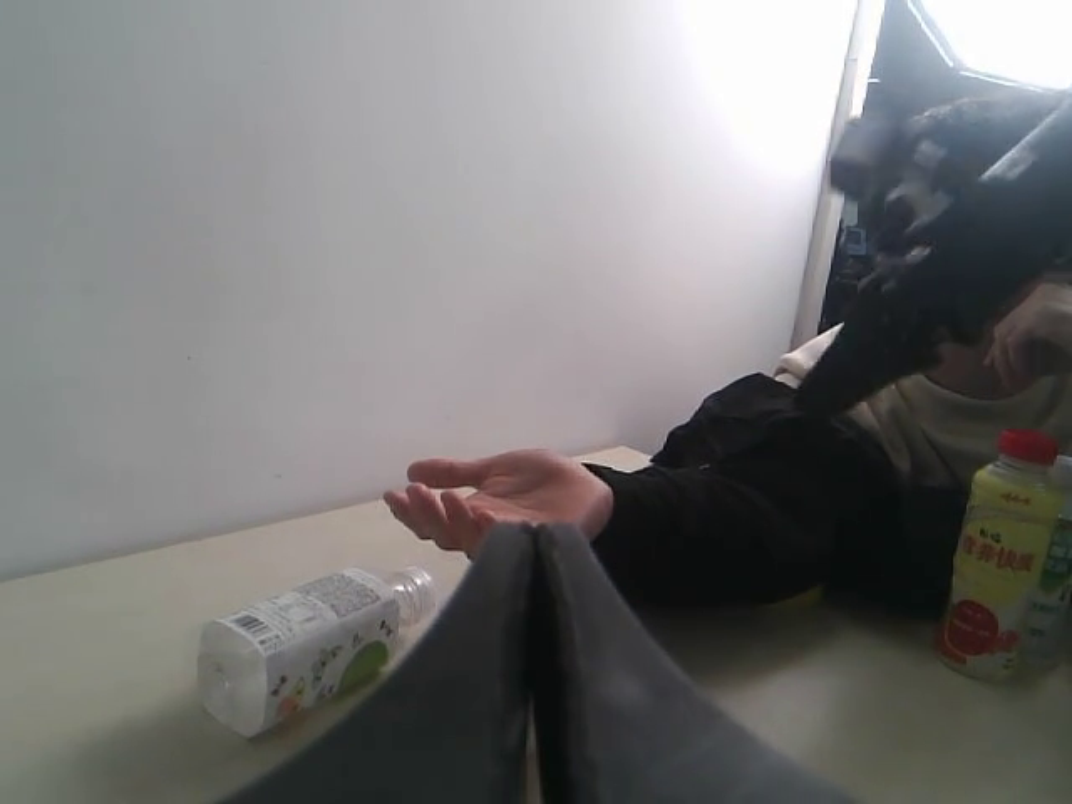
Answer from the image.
[request] If this photo were rotated 180 degrees, which side would the yellow bottle at [1014, 506] be on, left or right?
Options: left | right
[reply] left
[request] To get the red cap at [1025, 444] more centred, should the arm rotate the camera a bit right?
Options: no | yes
[reply] yes
[request] To check whether a tray fits between them, you run a ruler from the yellow bottle at [1014, 506] toward the white-labelled bottle at [310, 644]. Which way in the picture does it point, left or right?
Options: left | right
[reply] left
